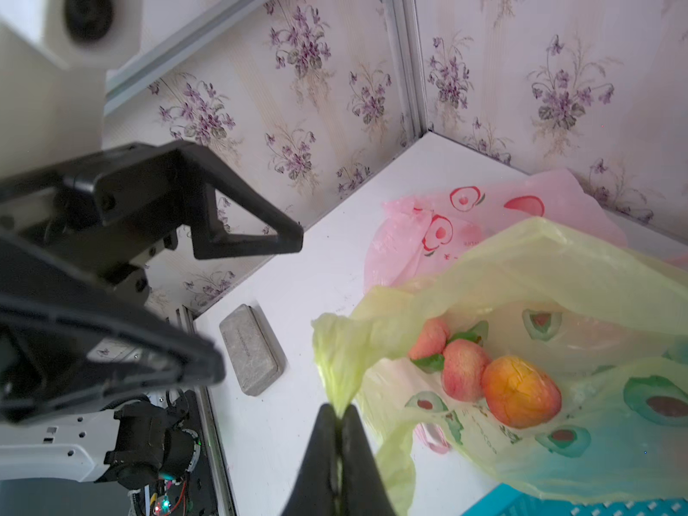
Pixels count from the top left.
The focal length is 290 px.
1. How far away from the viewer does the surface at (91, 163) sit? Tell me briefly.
0.111 m or so.
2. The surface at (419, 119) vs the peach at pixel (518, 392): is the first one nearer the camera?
No
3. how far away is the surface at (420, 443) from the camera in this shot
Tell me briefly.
Looks like 0.381 m.
